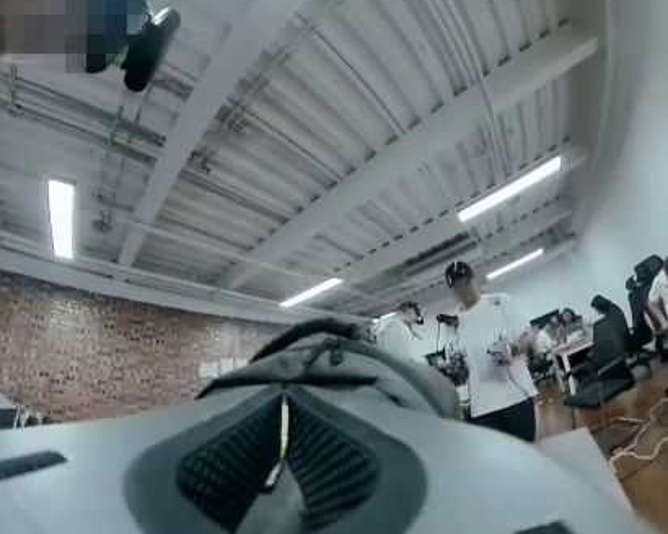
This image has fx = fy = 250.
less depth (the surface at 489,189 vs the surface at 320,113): The surface at 320,113
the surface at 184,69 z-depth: 1.15 metres
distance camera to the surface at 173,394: 2.69 metres
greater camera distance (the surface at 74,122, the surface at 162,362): The surface at 162,362
